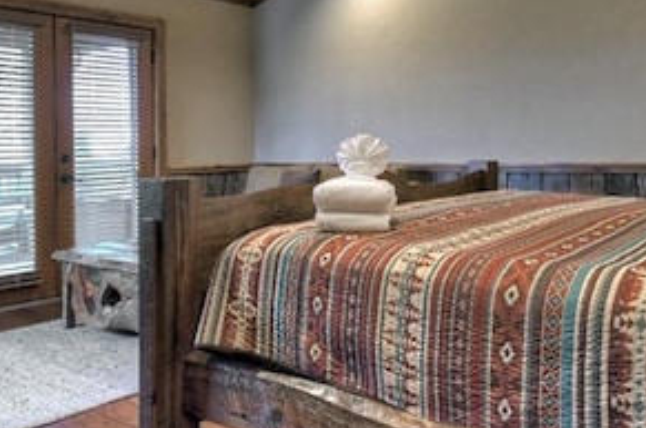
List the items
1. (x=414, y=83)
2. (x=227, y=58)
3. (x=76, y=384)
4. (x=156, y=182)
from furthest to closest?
(x=227, y=58) > (x=414, y=83) > (x=76, y=384) > (x=156, y=182)

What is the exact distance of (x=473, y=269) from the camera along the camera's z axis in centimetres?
146

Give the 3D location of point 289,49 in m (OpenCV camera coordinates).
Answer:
(-0.27, -1.44, 5.46)

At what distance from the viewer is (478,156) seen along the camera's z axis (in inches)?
166

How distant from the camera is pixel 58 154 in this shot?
4.73 m

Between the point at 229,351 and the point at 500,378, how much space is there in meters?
0.87

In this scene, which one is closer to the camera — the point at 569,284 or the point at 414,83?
the point at 569,284

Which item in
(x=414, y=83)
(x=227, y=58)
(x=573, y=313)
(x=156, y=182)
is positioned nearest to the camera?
(x=573, y=313)

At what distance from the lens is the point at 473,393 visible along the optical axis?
56.8 inches

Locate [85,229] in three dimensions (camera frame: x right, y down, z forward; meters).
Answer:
(-1.67, 0.07, 4.96)

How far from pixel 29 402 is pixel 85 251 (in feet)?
3.57

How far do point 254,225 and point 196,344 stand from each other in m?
0.40

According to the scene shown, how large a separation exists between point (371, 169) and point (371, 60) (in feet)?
9.80

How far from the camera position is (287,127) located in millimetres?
5543

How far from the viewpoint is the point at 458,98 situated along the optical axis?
4281mm

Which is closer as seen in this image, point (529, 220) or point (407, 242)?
point (407, 242)

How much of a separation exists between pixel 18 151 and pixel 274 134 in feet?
6.42

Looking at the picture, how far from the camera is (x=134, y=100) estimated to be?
511cm

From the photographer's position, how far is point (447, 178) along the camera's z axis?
4.37m

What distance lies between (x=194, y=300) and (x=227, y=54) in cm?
402

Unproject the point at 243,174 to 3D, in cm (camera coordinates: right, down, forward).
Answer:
(-68, -39, 585)

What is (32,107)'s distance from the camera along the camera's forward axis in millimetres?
4572

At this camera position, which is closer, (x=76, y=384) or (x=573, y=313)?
(x=573, y=313)
